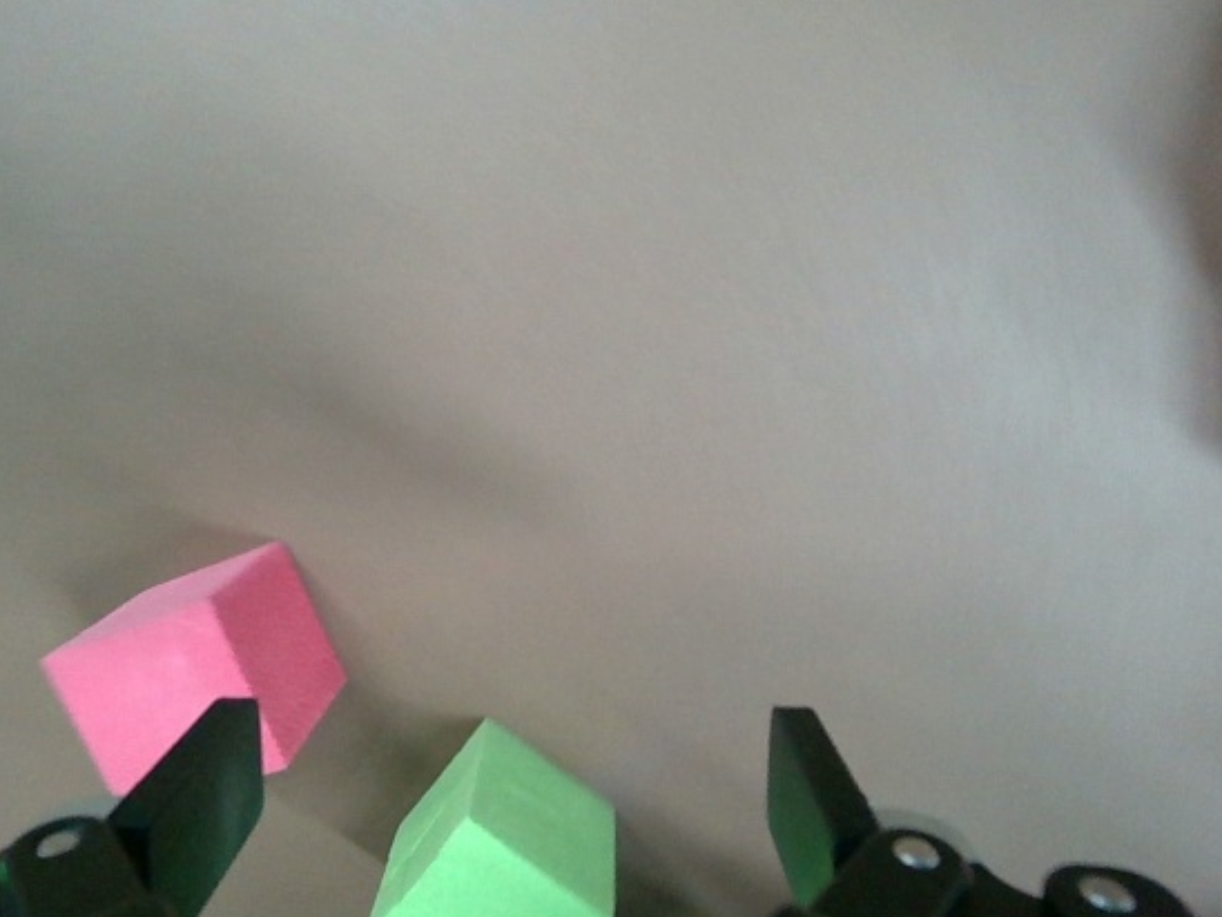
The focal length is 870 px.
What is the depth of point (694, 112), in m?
0.28
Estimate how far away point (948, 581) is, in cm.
30.0
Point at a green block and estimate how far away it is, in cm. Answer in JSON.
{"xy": [502, 860], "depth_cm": 26.3}
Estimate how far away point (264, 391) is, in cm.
30.6
